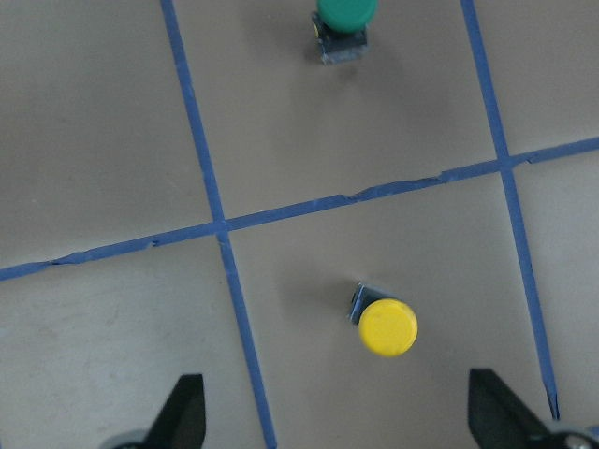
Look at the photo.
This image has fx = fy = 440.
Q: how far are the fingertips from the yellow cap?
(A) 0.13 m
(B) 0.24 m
A
